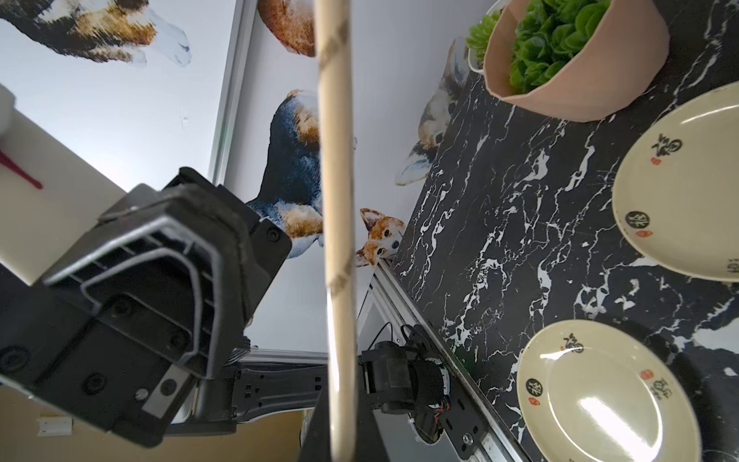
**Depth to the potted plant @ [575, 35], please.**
281 millimeters

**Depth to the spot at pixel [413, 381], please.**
450 millimeters

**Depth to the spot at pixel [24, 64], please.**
391 millimeters

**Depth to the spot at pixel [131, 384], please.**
101 millimeters

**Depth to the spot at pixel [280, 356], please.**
744 millimeters

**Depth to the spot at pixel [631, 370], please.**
294 millimeters

